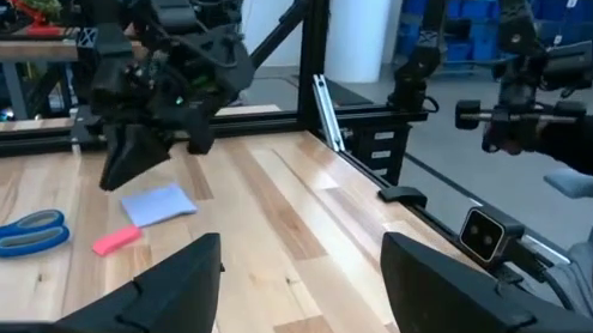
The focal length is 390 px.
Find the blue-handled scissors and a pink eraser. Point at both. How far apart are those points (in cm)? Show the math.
Blue-handled scissors: pixel (38, 232), depth ≈ 40.7 cm
Pink eraser: pixel (126, 235), depth ≈ 42.1 cm
Offset across the image ≈ 8.8 cm
Depth offset = 42.1 − 40.7 = 1.4 cm
Total distance = √(offset across the image² + depth offset²) = √(8.8² + 1.4²) = 8.9 cm
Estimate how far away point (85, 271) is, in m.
0.375
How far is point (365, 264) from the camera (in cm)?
40.3
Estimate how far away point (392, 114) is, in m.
0.833
